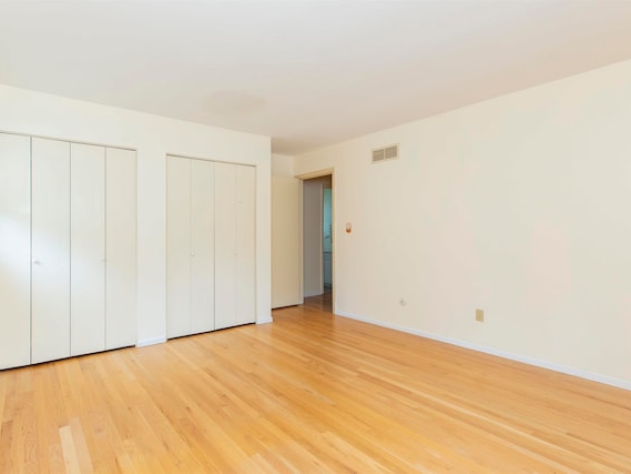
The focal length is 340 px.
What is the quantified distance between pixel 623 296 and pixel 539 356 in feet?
2.77

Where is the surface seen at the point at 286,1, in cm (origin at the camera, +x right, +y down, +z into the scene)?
(-17, -135, 197)

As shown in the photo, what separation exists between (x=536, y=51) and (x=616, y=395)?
263 cm

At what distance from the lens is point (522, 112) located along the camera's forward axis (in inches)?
130

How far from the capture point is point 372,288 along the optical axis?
15.5 feet

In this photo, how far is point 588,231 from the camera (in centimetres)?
296

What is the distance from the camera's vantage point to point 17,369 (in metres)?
3.06

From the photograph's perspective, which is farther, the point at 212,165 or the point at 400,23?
the point at 212,165

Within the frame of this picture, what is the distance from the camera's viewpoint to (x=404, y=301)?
14.2 ft

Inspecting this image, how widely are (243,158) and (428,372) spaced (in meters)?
3.33

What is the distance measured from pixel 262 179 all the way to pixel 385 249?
1.92 m

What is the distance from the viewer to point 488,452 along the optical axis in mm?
1948

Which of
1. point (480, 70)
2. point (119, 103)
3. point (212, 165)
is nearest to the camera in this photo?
point (480, 70)

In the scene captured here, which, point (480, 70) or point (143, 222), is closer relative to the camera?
point (480, 70)

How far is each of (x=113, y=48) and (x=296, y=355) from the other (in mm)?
3008

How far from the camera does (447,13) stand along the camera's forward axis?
213 cm

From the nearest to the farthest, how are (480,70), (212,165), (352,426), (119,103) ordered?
(352,426) < (480,70) < (119,103) < (212,165)

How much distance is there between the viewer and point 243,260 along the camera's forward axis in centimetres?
461

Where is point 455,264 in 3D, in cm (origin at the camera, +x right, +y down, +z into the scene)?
(153, 30, 385)

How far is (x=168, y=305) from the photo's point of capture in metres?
3.97

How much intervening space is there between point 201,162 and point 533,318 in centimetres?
394

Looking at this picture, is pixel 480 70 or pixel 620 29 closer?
pixel 620 29

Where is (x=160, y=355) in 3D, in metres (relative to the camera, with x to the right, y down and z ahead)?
(-1.57, 1.20, 3.43)
